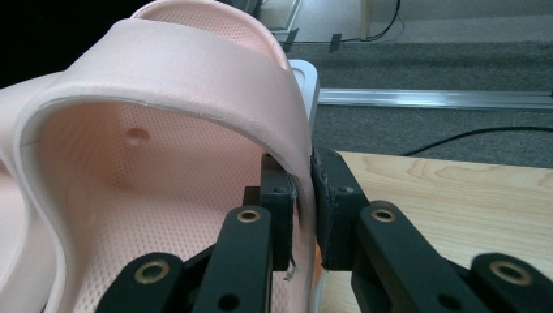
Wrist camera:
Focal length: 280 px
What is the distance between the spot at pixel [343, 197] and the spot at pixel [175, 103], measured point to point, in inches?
about 2.0 inches

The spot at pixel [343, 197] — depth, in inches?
about 3.0 inches

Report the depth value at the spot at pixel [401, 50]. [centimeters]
about 133.1 centimeters

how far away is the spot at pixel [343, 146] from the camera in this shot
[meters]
about 1.131 meters

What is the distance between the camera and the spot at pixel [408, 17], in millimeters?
about 1432 millimeters

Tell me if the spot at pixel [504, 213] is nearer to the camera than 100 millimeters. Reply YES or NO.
NO

